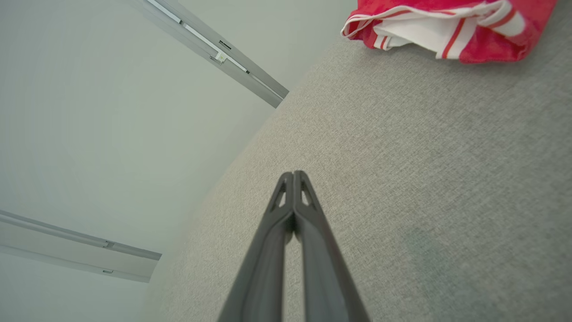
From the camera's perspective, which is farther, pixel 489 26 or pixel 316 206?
pixel 489 26

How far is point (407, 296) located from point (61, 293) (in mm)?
1244

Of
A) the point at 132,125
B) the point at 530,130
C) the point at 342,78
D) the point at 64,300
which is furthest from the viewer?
the point at 64,300

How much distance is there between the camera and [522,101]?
0.405 ft

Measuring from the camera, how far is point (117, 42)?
0.556 m

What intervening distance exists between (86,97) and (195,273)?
0.626m

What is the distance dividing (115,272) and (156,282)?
0.679m

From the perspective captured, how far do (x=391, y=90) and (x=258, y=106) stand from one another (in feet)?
1.886

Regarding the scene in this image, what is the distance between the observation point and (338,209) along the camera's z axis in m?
0.189

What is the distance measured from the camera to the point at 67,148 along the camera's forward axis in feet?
2.287

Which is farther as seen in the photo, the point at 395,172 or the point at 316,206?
the point at 395,172

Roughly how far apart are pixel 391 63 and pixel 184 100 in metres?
0.629

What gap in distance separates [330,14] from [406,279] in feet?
2.204

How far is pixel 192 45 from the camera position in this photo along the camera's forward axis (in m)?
0.595

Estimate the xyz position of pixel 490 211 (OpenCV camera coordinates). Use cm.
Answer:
(11.2, 2.8, 11.5)

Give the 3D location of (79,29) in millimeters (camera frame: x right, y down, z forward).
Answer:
(-514, -329, 523)

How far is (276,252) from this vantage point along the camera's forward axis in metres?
0.066

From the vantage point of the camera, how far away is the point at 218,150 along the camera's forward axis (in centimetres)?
81.2

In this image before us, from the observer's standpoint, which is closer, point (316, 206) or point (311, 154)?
point (316, 206)

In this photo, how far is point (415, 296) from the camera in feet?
0.411

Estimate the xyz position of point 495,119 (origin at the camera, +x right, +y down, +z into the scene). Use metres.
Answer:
(0.130, -0.025, 0.131)

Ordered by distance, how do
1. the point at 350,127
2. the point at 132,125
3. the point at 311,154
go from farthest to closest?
the point at 132,125 → the point at 311,154 → the point at 350,127

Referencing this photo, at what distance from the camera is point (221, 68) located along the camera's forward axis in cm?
64.5
